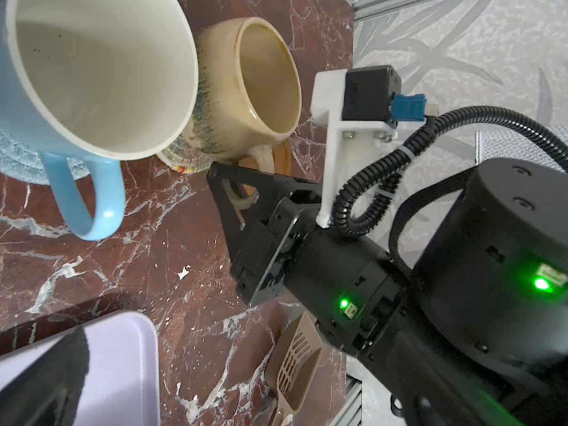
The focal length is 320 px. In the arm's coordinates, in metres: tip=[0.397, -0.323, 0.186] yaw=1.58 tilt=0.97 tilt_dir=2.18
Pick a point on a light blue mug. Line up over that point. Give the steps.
Light blue mug: pixel (114, 57)
Where the gripper would land: (30, 259)
Gap right in the image ≈ 0.027 m
Gap up in the image ≈ 0.118 m
Image right, in the arm's axes = (cos(yaw), sin(yaw)) = (cos(1.58), sin(1.58)) = (-0.009, 1.000)
Image up, in the arm's axes = (-sin(yaw), cos(yaw)) = (-1.000, -0.009)
Move = gap right × image right + gap up × image up = 0.027 × (-0.009, 1.000) + 0.118 × (-1.000, -0.009) = (-0.118, 0.026) m
New position = tip + move = (0.397, -0.323) + (-0.118, 0.026) = (0.279, -0.297) m
Distance to move = √((-0.118)² + 0.026²) = 0.121 m
Lined up before the move (within 0.02 m)? 0.121 ≥ 0.02, so no
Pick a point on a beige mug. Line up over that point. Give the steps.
Beige mug: pixel (245, 116)
Where the gripper would land: (30, 259)
Gap right in the image ≈ 0.093 m
Gap up in the image ≈ 0.087 m
Image right, in the arm's axes = (cos(yaw), sin(yaw)) = (cos(1.58), sin(1.58)) = (-0.009, 1.000)
Image up, in the arm's axes = (-sin(yaw), cos(yaw)) = (-1.000, -0.009)
Move = gap right × image right + gap up × image up = 0.093 × (-0.009, 1.000) + 0.087 × (-1.000, -0.009) = (-0.088, 0.092) m
New position = tip + move = (0.397, -0.323) + (-0.088, 0.092) = (0.309, -0.231) m
Distance to move = √((-0.088)² + 0.092²) = 0.127 m
Lined up before the move (within 0.02 m)? 0.127 ≥ 0.02, so no
